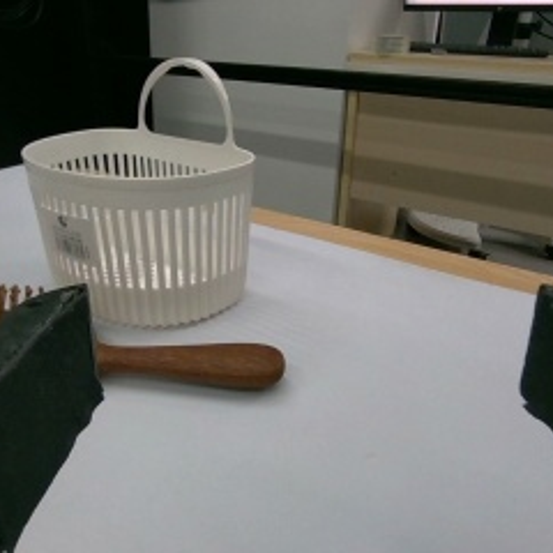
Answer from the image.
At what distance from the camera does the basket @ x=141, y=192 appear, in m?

0.278 m

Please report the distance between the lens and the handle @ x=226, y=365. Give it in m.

0.267 m

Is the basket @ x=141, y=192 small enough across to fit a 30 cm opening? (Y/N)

Y

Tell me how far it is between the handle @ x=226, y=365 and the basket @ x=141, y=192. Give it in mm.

106 mm

